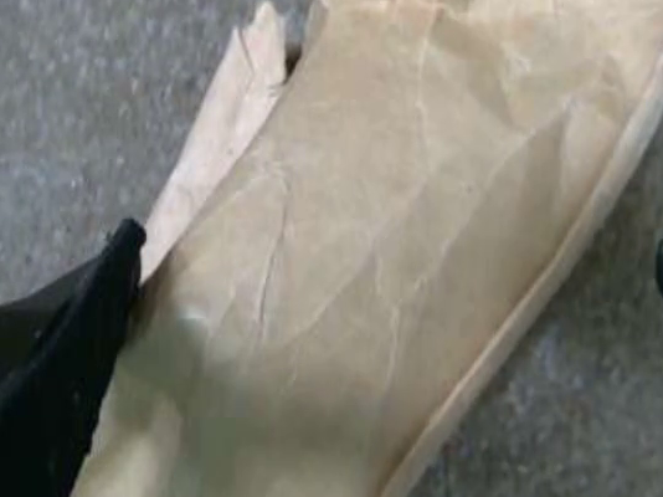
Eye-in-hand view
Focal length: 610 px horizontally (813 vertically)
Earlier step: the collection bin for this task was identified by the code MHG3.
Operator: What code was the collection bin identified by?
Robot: The collection bin was identified by the code MHG3.
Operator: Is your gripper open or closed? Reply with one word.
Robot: Open
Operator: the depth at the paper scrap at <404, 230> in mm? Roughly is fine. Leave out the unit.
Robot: 127
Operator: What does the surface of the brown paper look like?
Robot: It is wrinkled, with creases running across it.
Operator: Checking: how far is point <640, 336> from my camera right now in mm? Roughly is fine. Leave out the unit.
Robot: 140
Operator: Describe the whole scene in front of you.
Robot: A crumpled piece of brown paper, possibly a paper bag, lies on a rough grey surface. A black gripper finger is visible at the left edge, and a small bit of something black shows at the right edge.
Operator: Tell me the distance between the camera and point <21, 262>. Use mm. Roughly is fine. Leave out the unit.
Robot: 174
